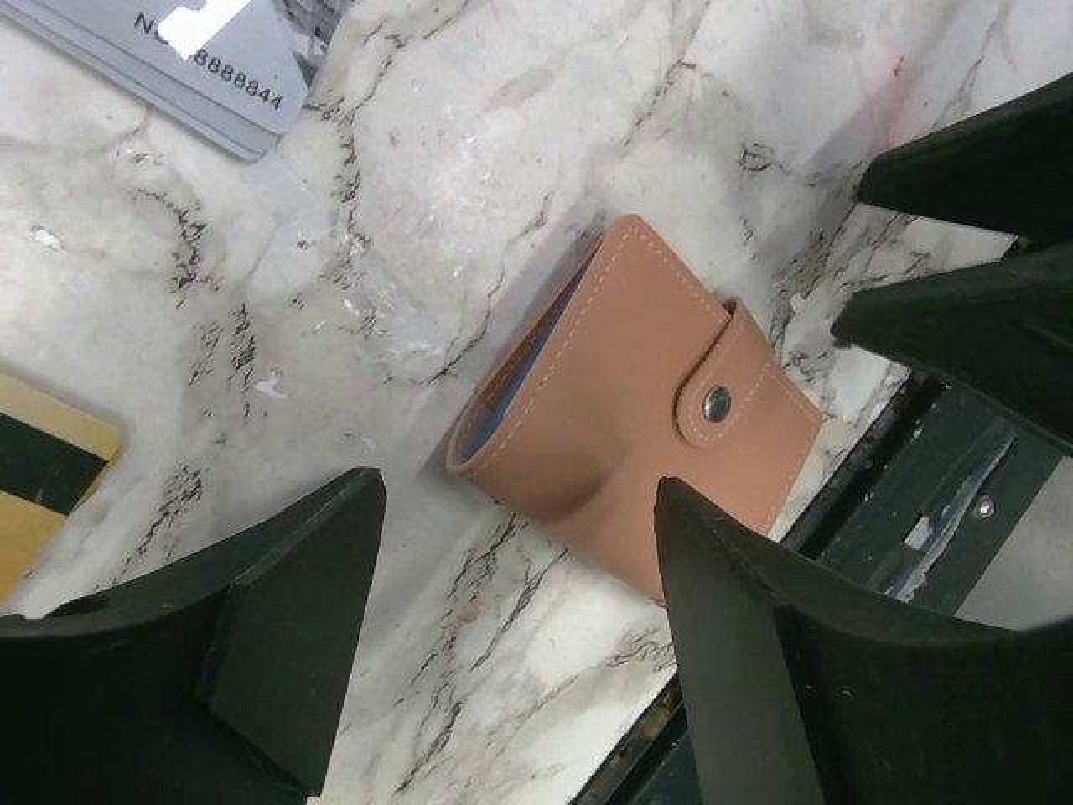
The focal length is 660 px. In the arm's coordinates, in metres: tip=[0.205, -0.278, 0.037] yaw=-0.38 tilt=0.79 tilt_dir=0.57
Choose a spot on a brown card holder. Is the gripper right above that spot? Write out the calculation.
Brown card holder: pixel (642, 381)
Where the gripper would land: (505, 487)
Error right in the image ~ 0.038 m
Error up in the image ~ 0.021 m
Image right, in the arm's axes = (cos(yaw), sin(yaw)) = (cos(-0.38), sin(-0.38)) = (0.929, -0.371)
Image up, in the arm's axes = (-sin(yaw), cos(yaw)) = (0.371, 0.929)
Move = error right * image right + error up * image up = 0.038 * (0.929, -0.371) + 0.021 * (0.371, 0.929) = (0.043, 0.005) m
Target = tip + move = (0.205, -0.278) + (0.043, 0.005) = (0.248, -0.273) m
Length of the move = sqrt(0.043**2 + 0.005**2) = 0.043 m
Lined up (within 0.02 m)? 0.043 >= 0.02, so no
